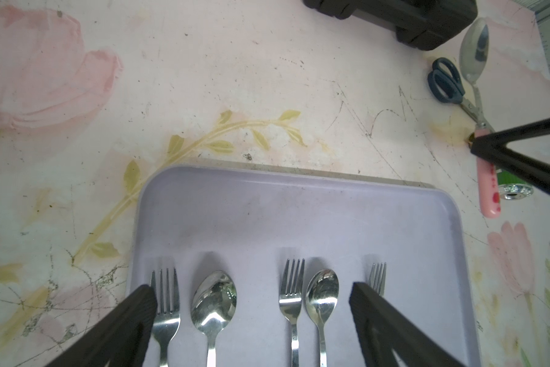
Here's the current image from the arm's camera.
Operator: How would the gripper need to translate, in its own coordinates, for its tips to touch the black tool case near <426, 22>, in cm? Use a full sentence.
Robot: Your fingertips get to the black tool case if you move the hand 22.6 centimeters right, 13.9 centimeters up and 26.3 centimeters forward.
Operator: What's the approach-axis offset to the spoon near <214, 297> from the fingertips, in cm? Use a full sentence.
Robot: In the pointing direction, the distance still to close between the jaws and the spoon near <214, 297> is 4.5 centimeters.
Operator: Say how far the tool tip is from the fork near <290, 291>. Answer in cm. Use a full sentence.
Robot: The straight-line distance between the gripper tips and the fork near <290, 291> is 12.5 centimeters.
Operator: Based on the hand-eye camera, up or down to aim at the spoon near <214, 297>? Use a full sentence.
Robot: Judging by the wrist camera, the tool tip reaches alignment with the spoon near <214, 297> by moving down.
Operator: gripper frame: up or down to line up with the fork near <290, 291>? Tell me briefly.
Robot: It's down in the gripper's frame.
